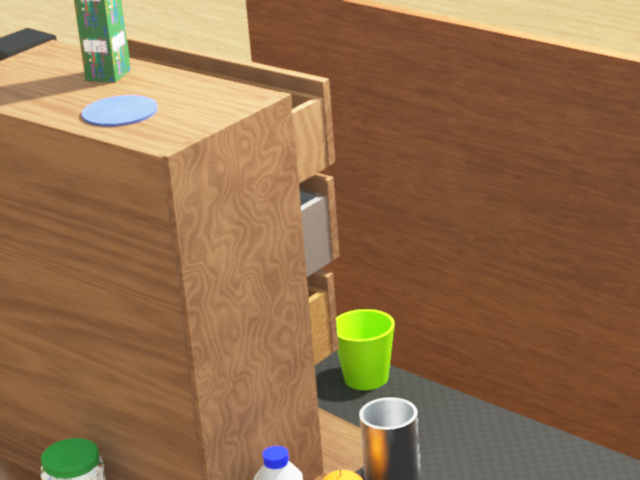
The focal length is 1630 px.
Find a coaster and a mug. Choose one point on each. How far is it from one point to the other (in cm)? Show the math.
Coaster: pixel (119, 111), depth ≈ 186.9 cm
Mug: pixel (390, 440), depth ≈ 201.4 cm
Offset across the image ≈ 50.6 cm
Depth offset = 201.4 − 186.9 = 14.5 cm
Total distance = √(offset across the image² + depth offset²) = √(50.6² + 14.5²) = 52.6 cm
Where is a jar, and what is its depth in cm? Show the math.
Pixel: (72, 461)
Edge pixels: (41, 459), (101, 459)
Span in pixels = 101 − 41 = 60 px
Real span ≈ 7.3 cm
Depth = focal length × real span ÷ span in pixels = 1630 × 7.3 ÷ 60 = 198.3 cm
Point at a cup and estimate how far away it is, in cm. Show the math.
Pixel: (365, 348)
Edge pixels: (365, 310), (365, 389)
Span in pixels = 389 − 310 = 79 px
Real span ≈ 11.4 cm
Depth = focal length × real span ÷ span in pixels = 1630 × 11.4 ÷ 79 = 235.2 cm
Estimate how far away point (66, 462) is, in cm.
197.7
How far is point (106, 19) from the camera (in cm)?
193.1
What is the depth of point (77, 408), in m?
2.04
